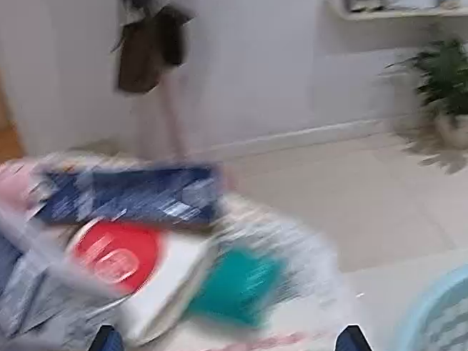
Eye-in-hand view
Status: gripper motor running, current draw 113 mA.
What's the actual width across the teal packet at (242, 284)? about 0.041 m
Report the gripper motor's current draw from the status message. The gripper motor's current draw is 113 mA.
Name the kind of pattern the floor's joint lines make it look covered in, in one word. Tiled
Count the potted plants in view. One
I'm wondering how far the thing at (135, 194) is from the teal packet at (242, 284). about 0.093 m
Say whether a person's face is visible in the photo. No
